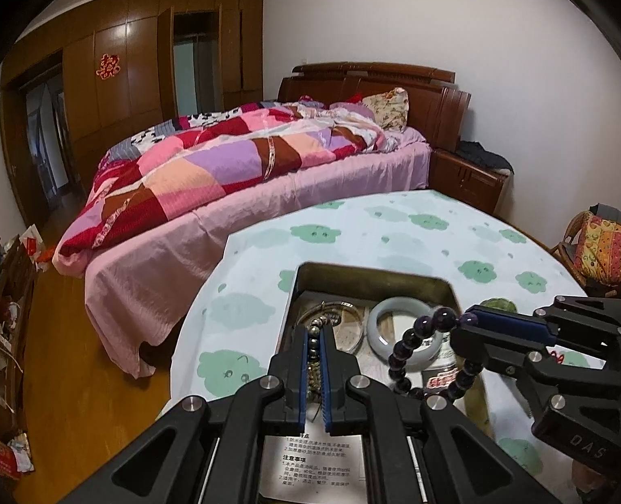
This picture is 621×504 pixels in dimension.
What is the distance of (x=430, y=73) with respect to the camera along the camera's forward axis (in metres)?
1.311

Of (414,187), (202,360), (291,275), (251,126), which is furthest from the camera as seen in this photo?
(414,187)

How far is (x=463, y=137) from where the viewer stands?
1484 mm

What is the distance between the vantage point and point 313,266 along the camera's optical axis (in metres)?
0.226

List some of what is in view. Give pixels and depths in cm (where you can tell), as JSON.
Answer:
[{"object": "open metal tin", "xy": [388, 277], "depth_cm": 22.1}, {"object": "bed", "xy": [246, 166], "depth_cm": 79.8}, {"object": "pale jade bangle", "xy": [401, 309]}, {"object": "dark purple bead bracelet", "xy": [412, 349]}]

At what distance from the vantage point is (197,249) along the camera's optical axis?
27.03 inches

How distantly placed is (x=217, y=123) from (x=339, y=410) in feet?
3.973

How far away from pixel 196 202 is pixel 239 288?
55.2cm

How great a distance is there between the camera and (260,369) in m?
0.178

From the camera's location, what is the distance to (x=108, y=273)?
20.28 inches

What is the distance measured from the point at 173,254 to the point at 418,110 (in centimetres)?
174.2

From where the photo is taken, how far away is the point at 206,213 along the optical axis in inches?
27.45

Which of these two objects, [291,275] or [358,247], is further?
[358,247]

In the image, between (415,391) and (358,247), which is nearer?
(415,391)

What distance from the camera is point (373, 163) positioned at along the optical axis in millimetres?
1130

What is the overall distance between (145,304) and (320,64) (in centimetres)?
256.1

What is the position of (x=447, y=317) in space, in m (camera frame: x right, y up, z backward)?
(0.073, -0.034, -0.115)

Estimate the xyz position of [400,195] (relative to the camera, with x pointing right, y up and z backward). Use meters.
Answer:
(0.165, 0.106, -0.433)
